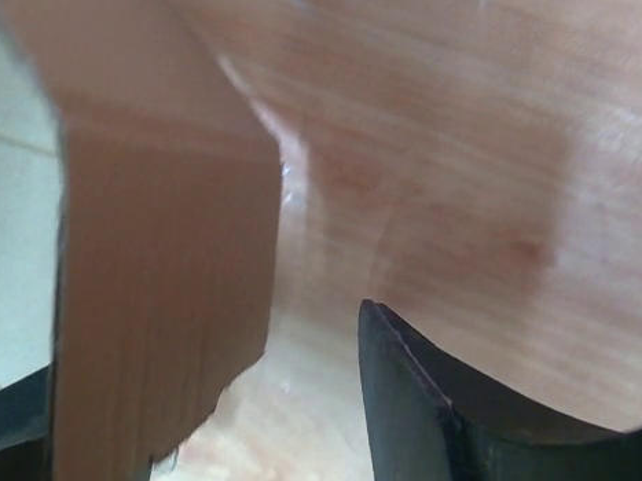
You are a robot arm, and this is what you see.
<question>Is it the case that the surface at (591, 353) is closer to the camera than the surface at (17, 292)?</question>
<answer>Yes.</answer>
<question>What distance separates the surface at (413, 235) from the camera, in m?</question>
<answer>0.149 m.</answer>
<question>what is distance of the surface at (21, 390) to the camera
Report lengths in m.</question>
<answer>0.086 m.</answer>
<question>Based on this photo, what's the distance between the surface at (413, 235) and the surface at (17, 292), in m?</question>
<answer>0.128 m.</answer>
<question>how far between the surface at (591, 353) and the surface at (616, 107)
Report lengths in m.</question>
<answer>0.057 m.</answer>
<question>quick q: the surface at (586, 300) under 0.2 m from the cam?</question>
<answer>Yes.</answer>
<question>Under 0.066 m from the camera, the surface at (536, 91)?</question>
<answer>No.</answer>
